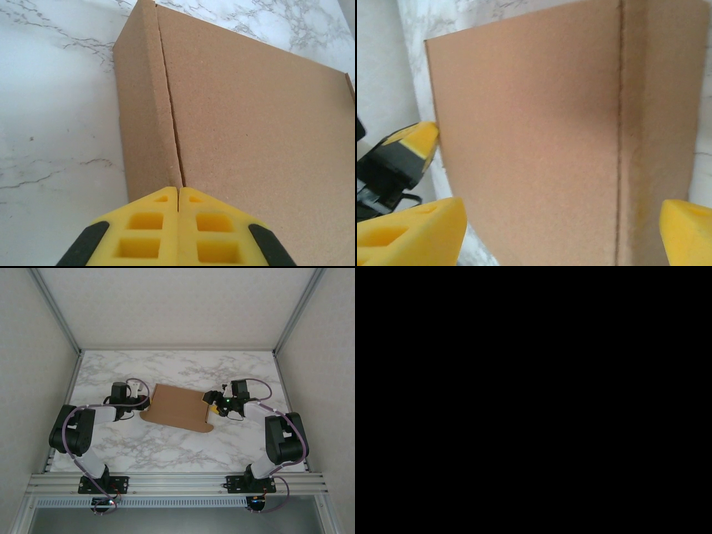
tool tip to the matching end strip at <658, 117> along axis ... 0.6 inches.
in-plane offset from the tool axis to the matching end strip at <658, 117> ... 1.4 inches right / 1.2 inches up.
